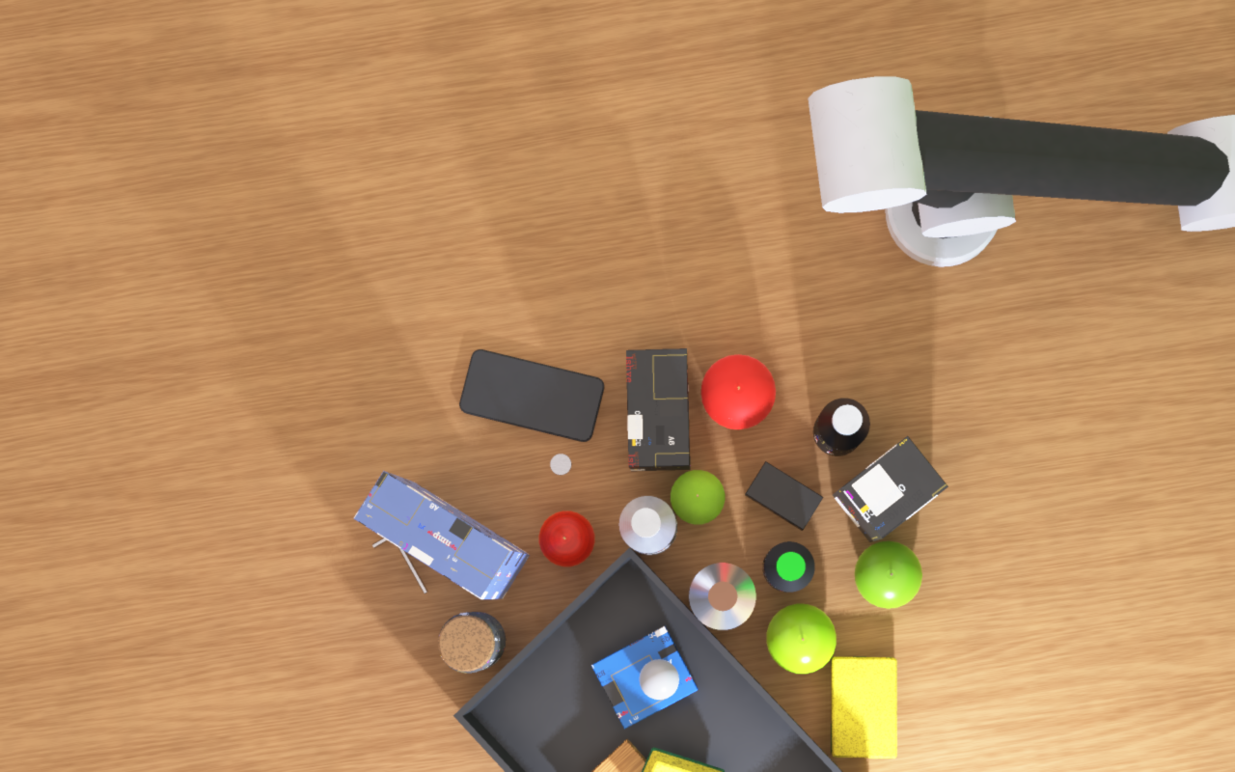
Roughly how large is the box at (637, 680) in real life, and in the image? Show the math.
Physical size ≈ 9.0 cm
Opposite edges: (608, 696), (681, 657)
Apparent size = sqrt((681 - 608)^2 + (696 - 657)^2) = 83 px
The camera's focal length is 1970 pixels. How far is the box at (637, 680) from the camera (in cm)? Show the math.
Depth = focal length * physical size / apparent size = 1970 * 9.0 / 83 = 213.6 cm
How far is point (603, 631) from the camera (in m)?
2.177
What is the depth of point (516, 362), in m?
2.207
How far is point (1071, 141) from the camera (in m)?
1.931
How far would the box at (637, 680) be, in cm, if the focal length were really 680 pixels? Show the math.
Depth = focal length * physical size / apparent size = 680 * 9.0 / 83 = 73.7 cm
